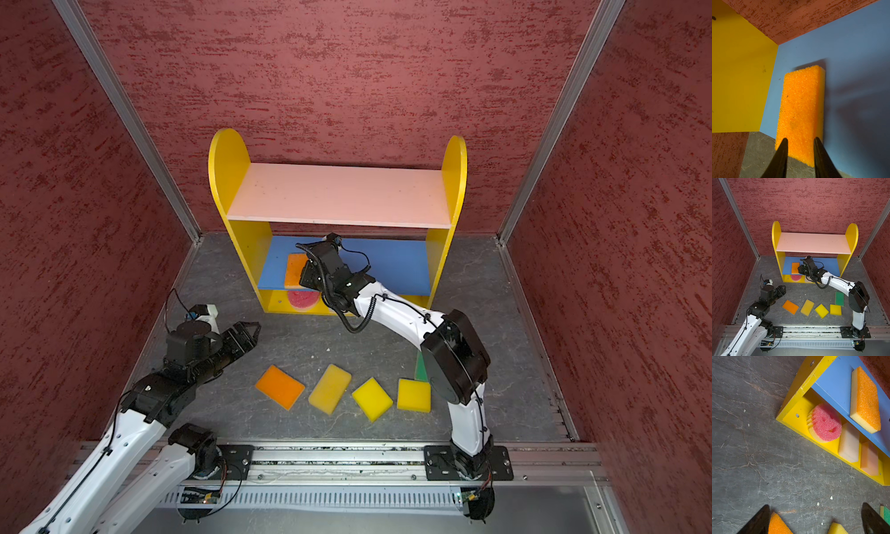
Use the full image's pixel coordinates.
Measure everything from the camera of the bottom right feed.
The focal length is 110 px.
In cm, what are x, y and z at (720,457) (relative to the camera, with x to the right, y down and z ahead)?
(-13.5, 2.0, 21.7)

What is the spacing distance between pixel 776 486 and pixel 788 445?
0.295 ft

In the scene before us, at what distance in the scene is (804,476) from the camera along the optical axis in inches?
11.28

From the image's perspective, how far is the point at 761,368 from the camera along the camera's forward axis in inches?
11.76

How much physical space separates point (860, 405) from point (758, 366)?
10.16 inches

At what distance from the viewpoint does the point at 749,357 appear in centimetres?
29.0

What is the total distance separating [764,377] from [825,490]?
31.4 centimetres

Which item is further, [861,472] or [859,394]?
[861,472]

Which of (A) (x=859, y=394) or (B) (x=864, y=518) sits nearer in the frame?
(B) (x=864, y=518)

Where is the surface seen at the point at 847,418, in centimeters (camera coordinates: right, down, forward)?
(8.9, -4.6, 20.7)

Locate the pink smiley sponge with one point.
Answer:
[826,422]

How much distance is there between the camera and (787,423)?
286mm

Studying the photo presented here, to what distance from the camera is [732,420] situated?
0.787ft

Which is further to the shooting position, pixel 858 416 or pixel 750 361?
pixel 750 361

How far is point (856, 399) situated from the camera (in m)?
0.20

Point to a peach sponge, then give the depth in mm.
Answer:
(868,457), 384 mm

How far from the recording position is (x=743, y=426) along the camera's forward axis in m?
0.25

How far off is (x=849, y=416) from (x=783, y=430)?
0.513ft

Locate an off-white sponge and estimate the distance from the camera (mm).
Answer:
(848, 443), 346 mm

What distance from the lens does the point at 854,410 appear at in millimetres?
190
